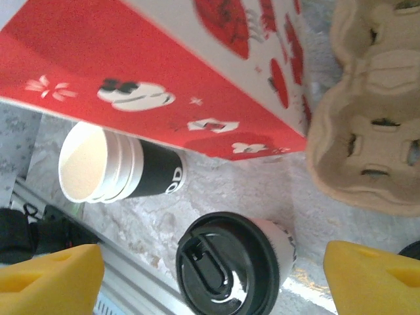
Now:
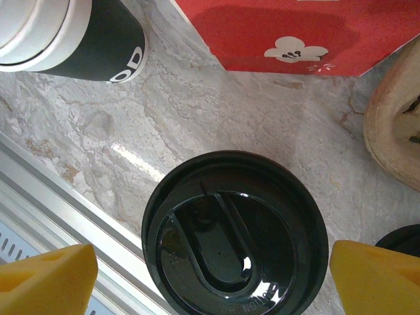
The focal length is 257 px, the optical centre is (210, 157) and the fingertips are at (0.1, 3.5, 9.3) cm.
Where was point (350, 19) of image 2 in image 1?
[256, 132]
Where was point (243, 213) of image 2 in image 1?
[215, 245]
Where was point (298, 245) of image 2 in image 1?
[243, 253]
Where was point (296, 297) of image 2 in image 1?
[253, 289]
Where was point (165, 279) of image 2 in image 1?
[188, 297]
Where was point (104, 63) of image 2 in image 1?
[157, 183]
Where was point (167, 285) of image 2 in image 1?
[190, 301]
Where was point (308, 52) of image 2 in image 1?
[255, 147]
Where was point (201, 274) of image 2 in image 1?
[203, 287]
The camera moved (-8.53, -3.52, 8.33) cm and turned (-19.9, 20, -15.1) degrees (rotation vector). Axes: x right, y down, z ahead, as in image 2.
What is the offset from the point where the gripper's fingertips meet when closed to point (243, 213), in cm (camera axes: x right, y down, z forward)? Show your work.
Same point in image 1: (215, 245)
Lens distortion: small
Without the rotation = (215, 245) rotated by (19.9, -20, 15.1) degrees = (112, 141)
Shift in x = 112 - 243 = -131 px
Pixels from centre = 112 - 210 = -98 px
Depth = (focal length * move right - pixels from centre * move ahead) / shift = (257 * (-8.53) - (-98) * 8.33) / (-131) = (-2192.21 - (-816.34)) / (-131) = -1375.87 / (-131) = 10.5 cm
Right of the camera = (x - centre x) * depth / focal length = (243 - 210) * 10.5 / 257 = 1.3 cm
Down from the camera = (y - centre y) * depth / focal length = (213 - 157) * 10.5 / 257 = 2.3 cm
From the fingertips = (right, down, depth) - fingertips = (1.3, 2.3, 10.5) - (0.1, 3.5, 9.3) = (1.2, -1.2, 1.2) cm
Is that point where the fingertips would close? no
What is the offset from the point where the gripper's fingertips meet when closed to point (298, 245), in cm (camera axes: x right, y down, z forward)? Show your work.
Same point in image 1: (243, 253)
Lens distortion: small
Without the rotation = (243, 253) rotated by (19.9, -20, 15.1) degrees = (139, 154)
Shift in x = 139 - 298 = -159 px
Pixels from centre = 139 - 210 = -71 px
Depth = (focal length * move right - pixels from centre * move ahead) / shift = (257 * (-8.53) - (-71) * 8.33) / (-159) = (-2192.21 - (-591.43)) / (-159) = -1600.78 / (-159) = 10.1 cm
Right of the camera = (x - centre x) * depth / focal length = (298 - 210) * 10.1 / 257 = 3.5 cm
Down from the camera = (y - centre y) * depth / focal length = (245 - 157) * 10.1 / 257 = 3.5 cm
From the fingertips = (right, down, depth) - fingertips = (3.5, 3.5, 10.1) - (0.1, 3.5, 9.3) = (3.4, 0.0, 0.8) cm
Is that point where the fingertips would close? maybe
